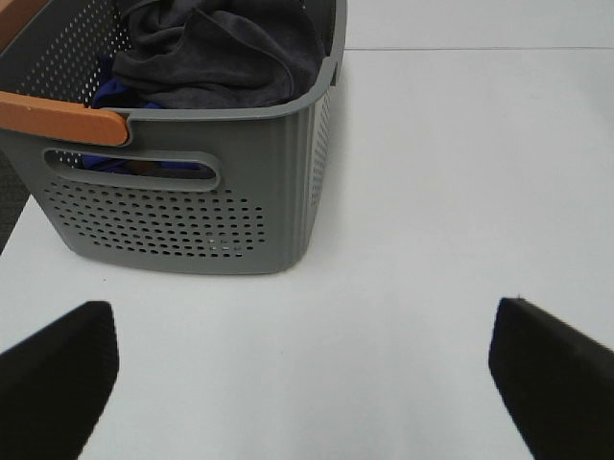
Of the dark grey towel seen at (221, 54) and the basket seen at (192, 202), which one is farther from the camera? The dark grey towel is the more distant one.
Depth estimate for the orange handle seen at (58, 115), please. Close to 11.1 inches.
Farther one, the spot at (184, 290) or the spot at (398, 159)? The farther one is the spot at (398, 159).
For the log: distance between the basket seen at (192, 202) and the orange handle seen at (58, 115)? The distance is about 4.1 inches.
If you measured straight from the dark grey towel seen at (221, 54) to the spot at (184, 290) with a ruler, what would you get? It's about 9.3 inches.
